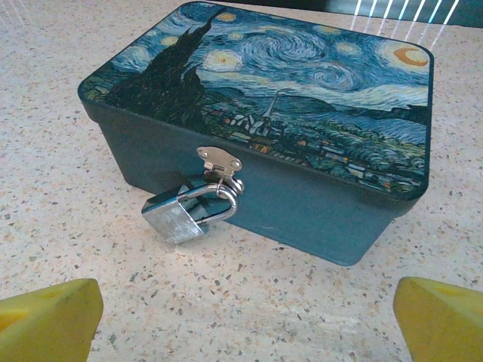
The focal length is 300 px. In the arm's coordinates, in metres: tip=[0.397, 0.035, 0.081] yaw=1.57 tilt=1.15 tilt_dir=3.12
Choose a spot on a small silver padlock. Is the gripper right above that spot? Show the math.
Small silver padlock: pixel (185, 216)
Where the gripper would land: (241, 342)
Error right in the picture ≈ -0.031 m
Error up in the picture ≈ 0.056 m
Picture right, in the arm's axes = (cos(yaw), sin(yaw)) = (cos(1.57), sin(1.57)) = (0.001, 1.000)
Picture up, in the arm's axes = (-sin(yaw), cos(yaw)) = (-1.000, 0.001)
Move = error right · picture right + error up · picture up = -0.031 · (0.001, 1.000) + 0.056 · (-1.000, 0.001) = (-0.056, -0.031) m
Target = tip + move = (0.397, 0.035) + (-0.056, -0.031) = (0.341, 0.004) m
Distance to move = √((-0.056)² + (-0.031)²) = 0.064 m
Lined up (within 0.02 m)? 0.064 ≥ 0.02, so no
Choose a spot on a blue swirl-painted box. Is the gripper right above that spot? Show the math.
Blue swirl-painted box: pixel (302, 82)
Where the gripper would land: (241, 342)
Error right in the picture ≈ 0.030 m
Error up in the picture ≈ 0.109 m
Picture right, in the arm's axes = (cos(yaw), sin(yaw)) = (cos(1.57), sin(1.57)) = (0.001, 1.000)
Picture up, in the arm's axes = (-sin(yaw), cos(yaw)) = (-1.000, 0.001)
Move = error right · picture right + error up · picture up = 0.030 · (0.001, 1.000) + 0.109 · (-1.000, 0.001) = (-0.109, 0.030) m
Target = tip + move = (0.397, 0.035) + (-0.109, 0.030) = (0.288, 0.065) m
Distance to move = √((-0.109)² + 0.030²) = 0.113 m
Lined up (within 0.02 m)? 0.113 ≥ 0.02, so no
